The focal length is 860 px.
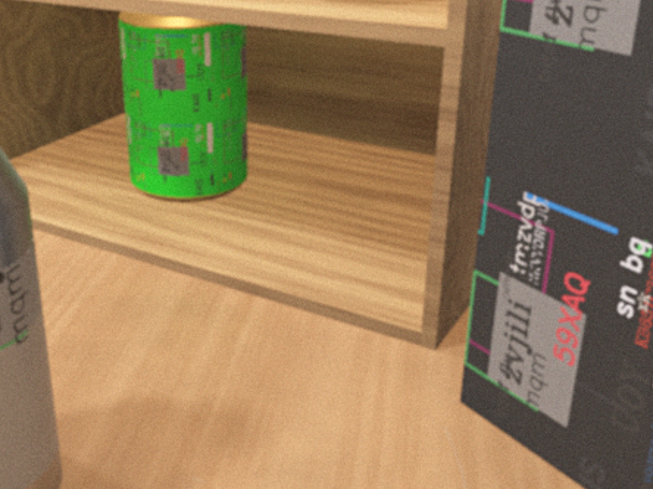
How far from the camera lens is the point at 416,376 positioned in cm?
36.5

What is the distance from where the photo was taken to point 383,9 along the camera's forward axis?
0.359 metres

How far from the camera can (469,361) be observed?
0.339 metres

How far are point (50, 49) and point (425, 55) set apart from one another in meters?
0.255

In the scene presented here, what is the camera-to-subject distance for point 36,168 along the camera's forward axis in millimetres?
549

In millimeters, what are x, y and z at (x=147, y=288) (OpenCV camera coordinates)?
(-89, 22, 423)

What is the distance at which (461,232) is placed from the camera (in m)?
0.379

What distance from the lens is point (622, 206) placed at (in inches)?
10.50

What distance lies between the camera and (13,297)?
0.246 meters

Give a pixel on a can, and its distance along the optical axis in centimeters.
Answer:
(184, 106), 47.4 centimeters

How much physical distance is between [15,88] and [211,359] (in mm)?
285

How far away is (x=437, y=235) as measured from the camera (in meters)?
0.361

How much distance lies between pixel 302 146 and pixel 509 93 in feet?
1.046

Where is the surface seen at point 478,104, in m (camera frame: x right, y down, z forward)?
(0.062, -0.058, 0.360)
